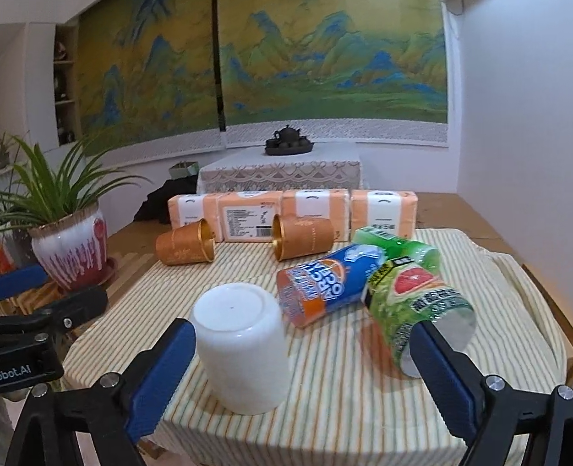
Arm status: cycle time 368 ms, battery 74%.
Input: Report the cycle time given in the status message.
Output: The cycle time is 368 ms.
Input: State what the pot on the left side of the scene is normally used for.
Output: Holding a growing plant
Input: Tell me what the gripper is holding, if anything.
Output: The gripper is open and doesn't appear to be holding anything.
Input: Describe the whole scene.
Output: A table with a striped surface holds several cylindrical items, some upright and some lying on their sides, with a row of orange-and-white boxes behind them. A leafy houseplant stands on the left, and a large landscape painting in green and gold fills the background. Dark gripper fingers with blue pads reach in from the bottom of the view.
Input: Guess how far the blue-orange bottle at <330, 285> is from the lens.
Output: 0.29 m
